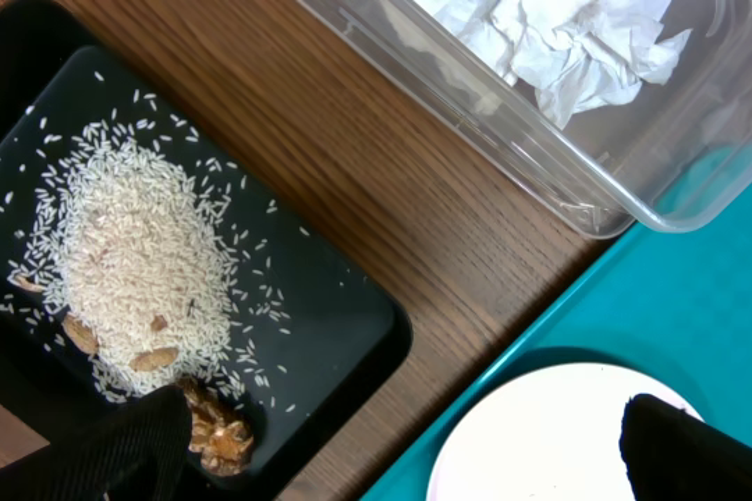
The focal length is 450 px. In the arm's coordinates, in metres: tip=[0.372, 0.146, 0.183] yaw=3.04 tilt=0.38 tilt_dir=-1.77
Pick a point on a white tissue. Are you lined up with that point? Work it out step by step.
White tissue: at (578, 46)
Going straight down, the gripper lands at: (394, 282)
Offset right in the image ~ 0.091 m
Offset up in the image ~ 0.128 m
Image right, in the arm's axes = (cos(yaw), sin(yaw)) = (cos(3.04), sin(3.04)) = (-0.995, 0.101)
Image up, in the arm's axes = (-sin(yaw), cos(yaw)) = (-0.101, -0.995)
Move = offset right * image right + offset up * image up = 0.091 * (-0.995, 0.101) + 0.128 * (-0.101, -0.995) = (-0.103, -0.118) m
Target = tip + move = (0.372, 0.146) + (-0.103, -0.118) = (0.269, 0.028) m
Distance to move = sqrt((-0.103)**2 + (-0.118)**2) = 0.157 m
Lined up (within 0.02 m)? 0.157 >= 0.02, so no
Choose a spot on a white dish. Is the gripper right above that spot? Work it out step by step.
White dish: at (532, 446)
Going straight down, the gripper lands at: (394, 282)
Offset right in the image ~ 0.090 m
Offset up in the image ~ -0.106 m
Image right, in the arm's axes = (cos(yaw), sin(yaw)) = (cos(3.04), sin(3.04)) = (-0.995, 0.101)
Image up, in the arm's axes = (-sin(yaw), cos(yaw)) = (-0.101, -0.995)
Move = offset right * image right + offset up * image up = 0.090 * (-0.995, 0.101) + (-0.106) * (-0.101, -0.995) = (-0.079, 0.115) m
Target = tip + move = (0.372, 0.146) + (-0.079, 0.115) = (0.293, 0.261) m
Distance to move = sqrt((-0.079)**2 + 0.115**2) = 0.140 m
Lined up (within 0.02 m)? 0.140 >= 0.02, so no
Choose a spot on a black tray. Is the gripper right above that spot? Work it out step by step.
Black tray: at (34, 60)
Going straight down, the gripper lands at: (394, 282)
Offset right in the image ~ -0.204 m
Offset up in the image ~ 0.126 m
Image right, in the arm's axes = (cos(yaw), sin(yaw)) = (cos(3.04), sin(3.04)) = (-0.995, 0.101)
Image up, in the arm's axes = (-sin(yaw), cos(yaw)) = (-0.101, -0.995)
Move = offset right * image right + offset up * image up = -0.204 * (-0.995, 0.101) + 0.126 * (-0.101, -0.995) = (0.190, -0.146) m
Target = tip + move = (0.372, 0.146) + (0.190, -0.146) = (0.562, 0.000) m
Distance to move = sqrt(0.190**2 + (-0.146)**2) = 0.240 m
Lined up (within 0.02 m)? 0.240 >= 0.02, so no
